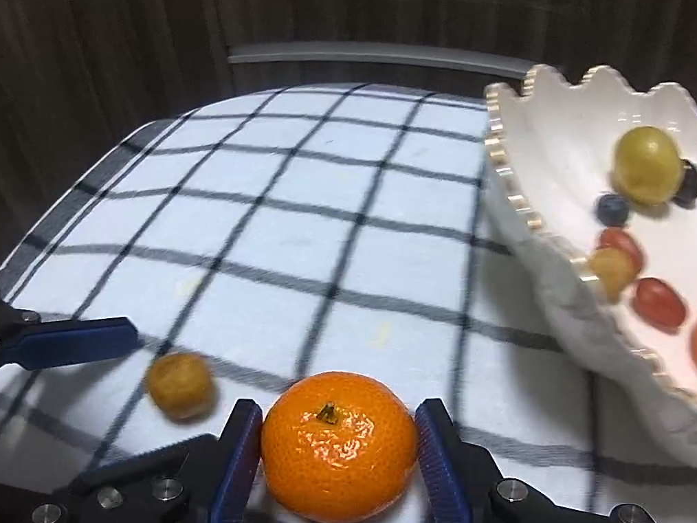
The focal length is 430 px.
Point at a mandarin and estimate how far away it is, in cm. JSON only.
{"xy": [337, 446], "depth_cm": 10.1}
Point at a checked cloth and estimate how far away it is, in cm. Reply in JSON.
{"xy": [288, 235], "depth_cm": 21.8}
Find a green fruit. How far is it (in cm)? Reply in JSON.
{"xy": [647, 173], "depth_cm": 18.8}
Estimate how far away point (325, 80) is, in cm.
68.0
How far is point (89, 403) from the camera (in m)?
0.16
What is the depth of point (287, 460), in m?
0.10
